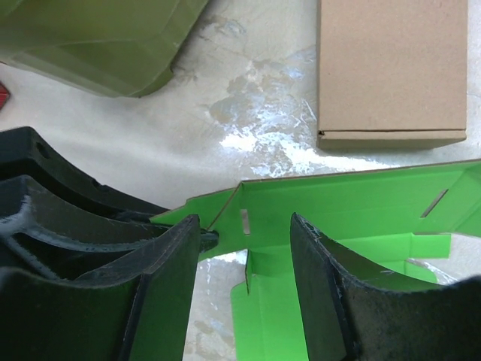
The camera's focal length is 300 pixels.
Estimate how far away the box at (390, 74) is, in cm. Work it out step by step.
Real size ≈ 9.1 cm
Edges: (319, 74), (466, 74)
Size in pixels = 466 - 319 = 147 px
Distance = focal length * real size / size in pixels = 300 * 9.1 / 147 = 18.6 cm
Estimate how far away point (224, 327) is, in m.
0.267
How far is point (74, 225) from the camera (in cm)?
11.2
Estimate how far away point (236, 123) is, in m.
0.270
